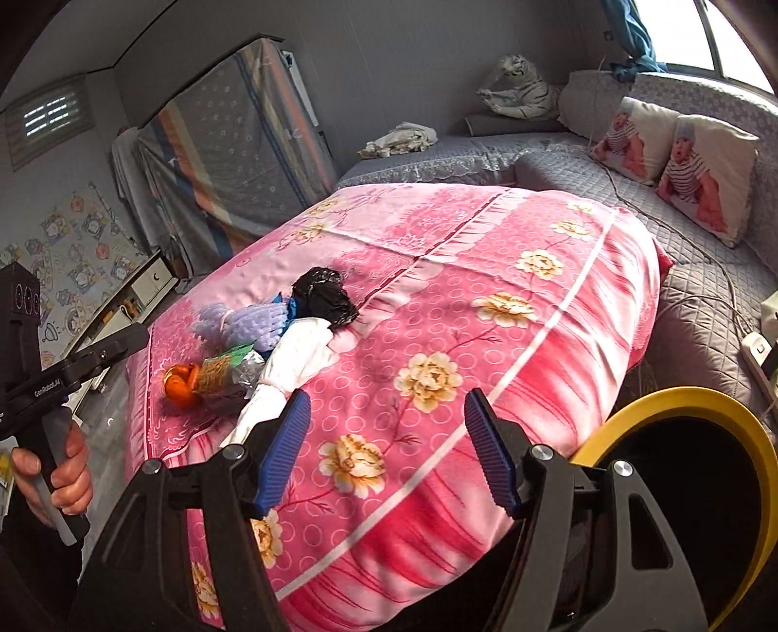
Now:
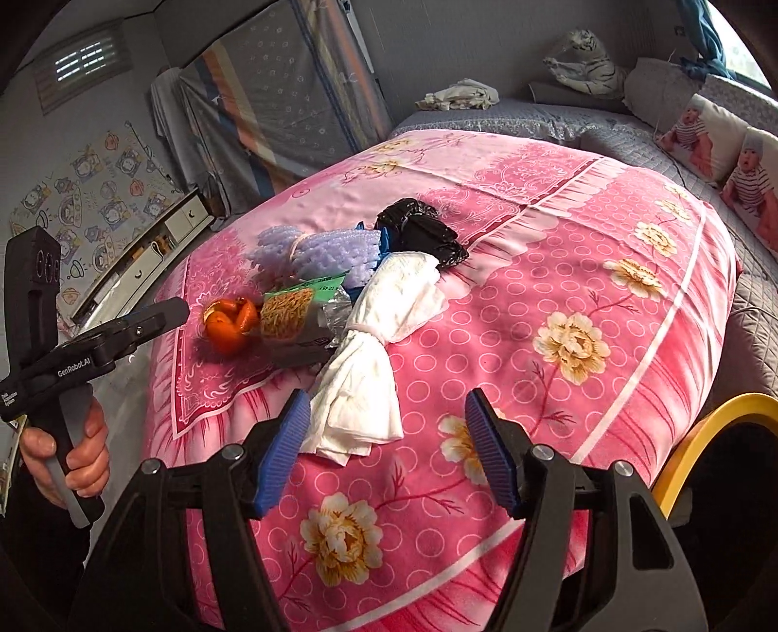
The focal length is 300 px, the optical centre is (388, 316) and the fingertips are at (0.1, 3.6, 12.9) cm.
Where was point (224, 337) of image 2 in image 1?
[180, 395]
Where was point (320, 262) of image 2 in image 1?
[239, 333]
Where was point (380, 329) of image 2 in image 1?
[280, 382]
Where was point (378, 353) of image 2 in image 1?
[277, 400]
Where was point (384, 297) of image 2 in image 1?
[284, 357]
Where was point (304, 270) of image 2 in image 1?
[230, 340]
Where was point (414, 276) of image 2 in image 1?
[307, 338]
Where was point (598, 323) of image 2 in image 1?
[455, 358]
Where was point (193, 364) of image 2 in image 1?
[159, 418]
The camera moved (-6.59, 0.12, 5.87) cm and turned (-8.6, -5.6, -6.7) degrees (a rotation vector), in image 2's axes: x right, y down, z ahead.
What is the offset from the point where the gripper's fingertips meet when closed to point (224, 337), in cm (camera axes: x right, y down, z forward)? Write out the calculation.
Same point in image 1: (180, 395)
Lens distortion: too large to triangulate
Depth by eye ~ 23.3 cm
Right of the camera ~ -14.3 cm
Down from the camera ~ 1.9 cm
Offset = (right, down, depth) - fingertips = (-14.3, 1.9, 23.3) - (0.1, 3.6, 12.9) = (-14.4, -1.7, 10.4) cm
Is that point where the fingertips would close? no
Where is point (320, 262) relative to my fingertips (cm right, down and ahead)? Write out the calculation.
Same point in image 1: (239, 333)
Lens distortion: too large to triangulate
Depth by eye ~ 21.9 cm
Right of the camera = (x - centre x) * depth / focal length = (320 - 388) * 21.9 / 300 = -5.0 cm
Down from the camera = (y - centre y) * depth / focal length = (262 - 316) * 21.9 / 300 = -3.9 cm
Offset = (right, down, depth) - fingertips = (-5.0, -3.9, 21.9) - (0.1, 3.6, 12.9) = (-5.1, -7.5, 9.0) cm
Is that point where the fingertips would close? no
